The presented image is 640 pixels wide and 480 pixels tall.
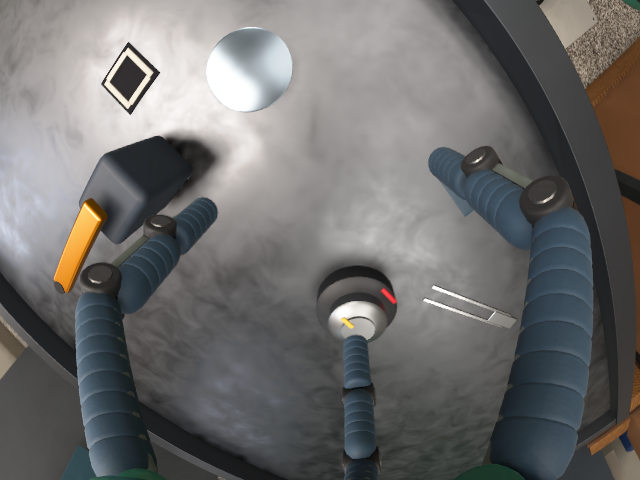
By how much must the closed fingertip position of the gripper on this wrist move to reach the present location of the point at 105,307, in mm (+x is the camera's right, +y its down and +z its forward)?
(-70, 16, -92)

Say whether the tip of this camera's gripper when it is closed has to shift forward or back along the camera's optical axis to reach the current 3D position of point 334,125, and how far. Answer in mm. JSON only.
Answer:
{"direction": "forward", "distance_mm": 166}

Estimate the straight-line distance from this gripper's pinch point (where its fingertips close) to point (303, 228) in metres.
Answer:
0.227

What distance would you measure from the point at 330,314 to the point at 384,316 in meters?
0.068

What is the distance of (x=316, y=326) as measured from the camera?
0.463 m

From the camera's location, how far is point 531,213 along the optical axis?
64 mm

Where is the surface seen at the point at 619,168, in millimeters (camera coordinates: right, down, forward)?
(940, -224, 639)

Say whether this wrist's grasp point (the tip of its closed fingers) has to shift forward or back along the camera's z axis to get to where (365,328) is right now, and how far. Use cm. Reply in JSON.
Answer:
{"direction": "forward", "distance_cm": 20.7}

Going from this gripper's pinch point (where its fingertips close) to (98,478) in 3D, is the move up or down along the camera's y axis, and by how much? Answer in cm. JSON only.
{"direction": "down", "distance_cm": 2.9}

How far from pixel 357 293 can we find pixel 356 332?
4.9 centimetres

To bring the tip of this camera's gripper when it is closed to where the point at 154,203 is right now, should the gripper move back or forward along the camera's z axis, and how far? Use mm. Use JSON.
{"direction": "forward", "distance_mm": 123}

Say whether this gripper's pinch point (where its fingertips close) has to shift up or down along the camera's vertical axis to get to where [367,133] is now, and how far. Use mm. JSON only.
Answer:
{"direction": "up", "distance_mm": 124}

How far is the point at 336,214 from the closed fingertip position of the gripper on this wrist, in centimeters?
21.7

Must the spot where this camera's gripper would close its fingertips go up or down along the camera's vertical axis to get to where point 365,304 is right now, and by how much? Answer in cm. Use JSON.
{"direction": "down", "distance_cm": 7.4}

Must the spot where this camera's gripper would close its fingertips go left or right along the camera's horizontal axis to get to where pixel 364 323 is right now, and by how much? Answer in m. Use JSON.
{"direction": "right", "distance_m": 0.047}

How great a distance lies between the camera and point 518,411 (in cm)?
3.7

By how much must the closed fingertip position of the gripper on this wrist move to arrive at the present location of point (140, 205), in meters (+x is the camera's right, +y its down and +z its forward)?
(-0.175, -0.036, 0.091)

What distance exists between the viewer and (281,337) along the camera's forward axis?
47.7 cm

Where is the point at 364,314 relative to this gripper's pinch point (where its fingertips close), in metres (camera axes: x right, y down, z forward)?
(0.047, 0.086, 0.203)

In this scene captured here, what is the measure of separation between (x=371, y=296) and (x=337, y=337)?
7.0 cm
